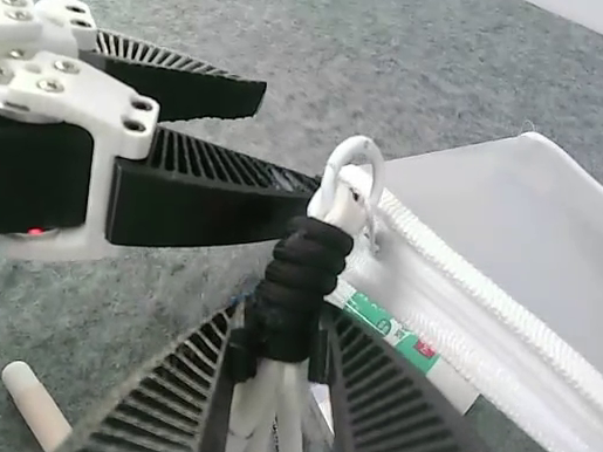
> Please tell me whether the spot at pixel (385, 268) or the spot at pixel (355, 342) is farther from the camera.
The spot at pixel (385, 268).
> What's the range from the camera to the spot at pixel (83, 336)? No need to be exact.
10 inches.
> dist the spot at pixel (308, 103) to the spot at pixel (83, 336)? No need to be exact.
8 inches.
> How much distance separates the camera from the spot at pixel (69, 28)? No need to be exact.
6 inches.
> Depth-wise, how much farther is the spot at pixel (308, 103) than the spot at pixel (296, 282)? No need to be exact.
9 inches.
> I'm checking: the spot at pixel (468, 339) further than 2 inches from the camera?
Yes.
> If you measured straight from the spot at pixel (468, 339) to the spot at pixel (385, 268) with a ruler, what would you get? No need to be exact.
1 inch.
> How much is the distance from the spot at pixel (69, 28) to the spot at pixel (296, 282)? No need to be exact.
4 inches.
